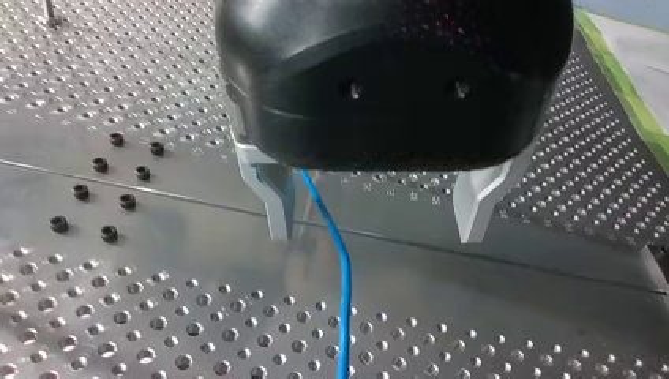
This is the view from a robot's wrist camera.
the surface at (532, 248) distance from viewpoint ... 38 cm
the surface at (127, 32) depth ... 48 cm
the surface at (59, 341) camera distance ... 25 cm
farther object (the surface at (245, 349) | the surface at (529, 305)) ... the surface at (529, 305)
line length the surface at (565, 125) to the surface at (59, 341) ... 53 cm
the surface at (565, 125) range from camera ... 55 cm
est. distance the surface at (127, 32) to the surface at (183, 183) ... 23 cm
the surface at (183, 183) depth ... 35 cm
